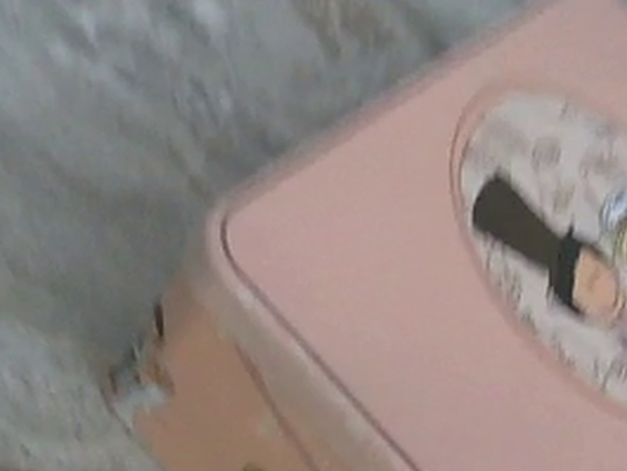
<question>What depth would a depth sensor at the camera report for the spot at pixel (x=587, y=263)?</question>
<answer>Approx. 0.274 meters</answer>
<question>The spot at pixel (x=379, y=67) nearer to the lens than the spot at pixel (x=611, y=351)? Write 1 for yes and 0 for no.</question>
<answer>0</answer>
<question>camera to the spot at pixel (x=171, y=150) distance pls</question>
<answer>Approx. 0.334 meters</answer>
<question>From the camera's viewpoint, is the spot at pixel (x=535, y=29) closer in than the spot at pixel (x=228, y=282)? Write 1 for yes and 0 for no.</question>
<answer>0</answer>
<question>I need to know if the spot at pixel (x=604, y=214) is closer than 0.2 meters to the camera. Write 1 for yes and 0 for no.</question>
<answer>0</answer>
